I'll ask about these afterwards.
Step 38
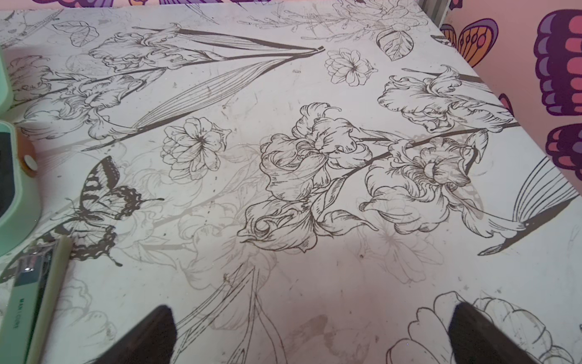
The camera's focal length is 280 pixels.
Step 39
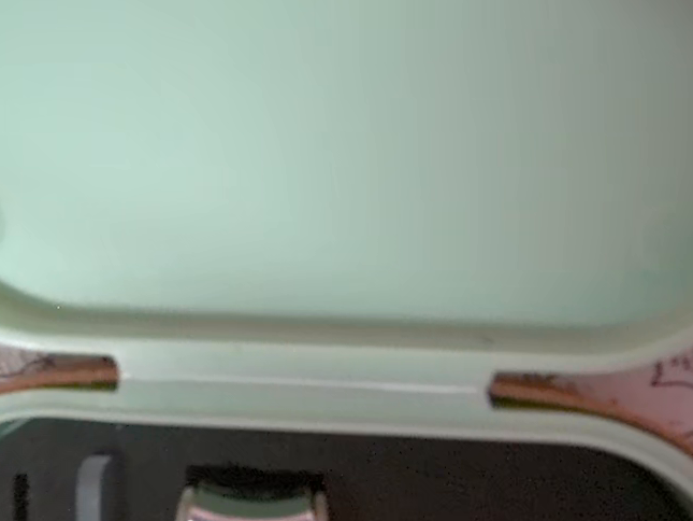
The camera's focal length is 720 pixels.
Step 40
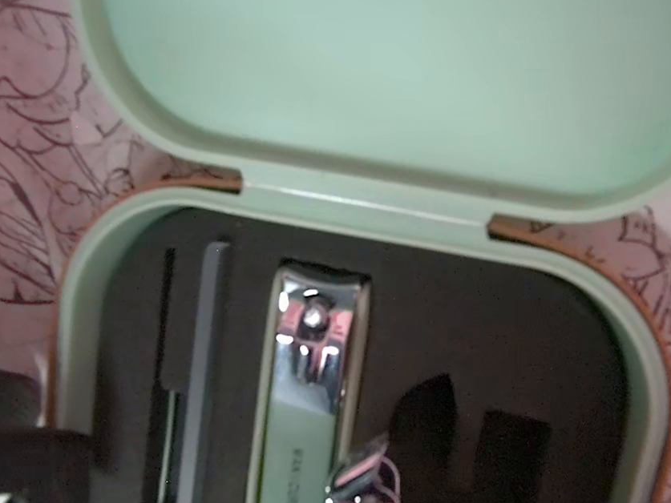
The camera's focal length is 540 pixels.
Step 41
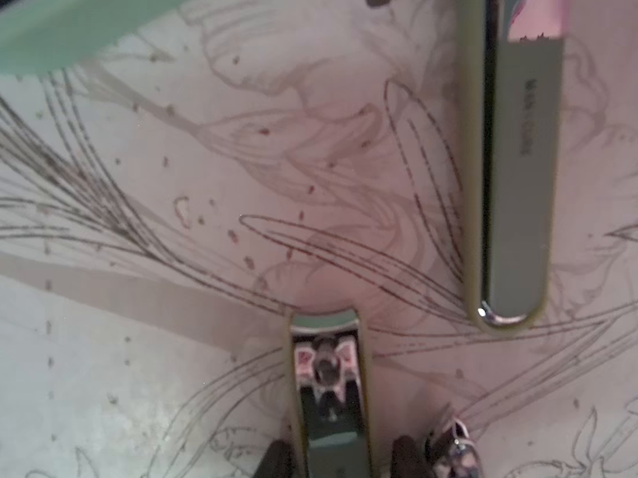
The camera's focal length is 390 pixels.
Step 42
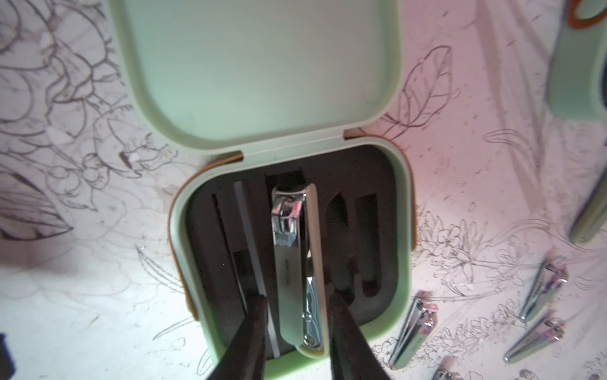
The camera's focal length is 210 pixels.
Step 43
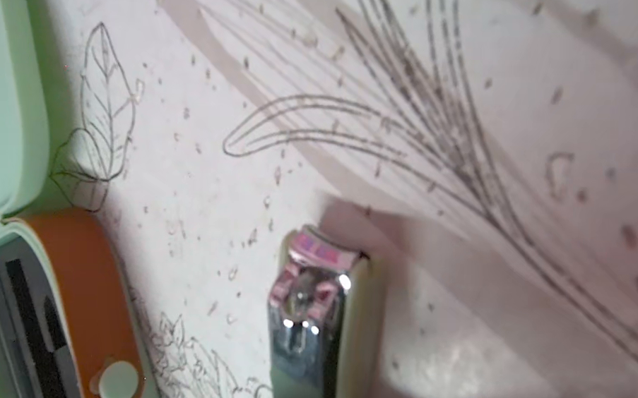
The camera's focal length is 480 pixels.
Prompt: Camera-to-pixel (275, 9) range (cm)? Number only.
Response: 9.4

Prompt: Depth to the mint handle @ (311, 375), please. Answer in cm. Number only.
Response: 8.8

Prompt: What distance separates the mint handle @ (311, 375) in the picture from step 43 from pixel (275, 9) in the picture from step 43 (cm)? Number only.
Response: 6.6

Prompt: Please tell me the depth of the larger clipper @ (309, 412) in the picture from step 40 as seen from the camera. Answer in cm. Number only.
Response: 9.7

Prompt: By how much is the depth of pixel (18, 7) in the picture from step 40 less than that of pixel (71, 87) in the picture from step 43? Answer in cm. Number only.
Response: 2.8

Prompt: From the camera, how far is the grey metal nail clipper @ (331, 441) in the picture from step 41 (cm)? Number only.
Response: 8.4

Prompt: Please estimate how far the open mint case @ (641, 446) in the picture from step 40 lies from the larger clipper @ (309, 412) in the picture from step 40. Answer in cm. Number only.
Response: 5.6

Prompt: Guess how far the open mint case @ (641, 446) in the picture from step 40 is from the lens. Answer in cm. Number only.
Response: 8.3

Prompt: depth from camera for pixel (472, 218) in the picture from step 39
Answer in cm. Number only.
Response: 8.4

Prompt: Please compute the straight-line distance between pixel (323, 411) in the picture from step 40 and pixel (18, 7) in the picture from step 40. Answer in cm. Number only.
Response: 10.4

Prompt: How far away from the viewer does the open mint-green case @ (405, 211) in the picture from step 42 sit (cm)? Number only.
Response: 11.2

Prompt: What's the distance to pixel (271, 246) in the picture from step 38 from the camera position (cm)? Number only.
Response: 18.9

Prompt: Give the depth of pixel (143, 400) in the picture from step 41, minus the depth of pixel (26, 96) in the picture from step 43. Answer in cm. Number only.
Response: -4.8

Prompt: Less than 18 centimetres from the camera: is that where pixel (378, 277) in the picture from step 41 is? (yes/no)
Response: yes

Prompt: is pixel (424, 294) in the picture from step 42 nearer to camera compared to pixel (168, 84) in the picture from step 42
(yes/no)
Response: no

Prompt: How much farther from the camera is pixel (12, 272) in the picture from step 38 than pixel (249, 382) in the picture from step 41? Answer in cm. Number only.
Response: 8.9

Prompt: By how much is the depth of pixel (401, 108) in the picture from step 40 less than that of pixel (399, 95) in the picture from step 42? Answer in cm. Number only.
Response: 2.2

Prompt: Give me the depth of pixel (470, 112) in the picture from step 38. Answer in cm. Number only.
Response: 25.6

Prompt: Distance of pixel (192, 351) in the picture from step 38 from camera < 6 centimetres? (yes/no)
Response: no

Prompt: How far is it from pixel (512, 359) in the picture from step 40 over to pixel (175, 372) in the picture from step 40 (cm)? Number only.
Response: 6.4

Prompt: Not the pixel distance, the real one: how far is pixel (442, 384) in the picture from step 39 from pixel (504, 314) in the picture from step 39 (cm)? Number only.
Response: 1.0

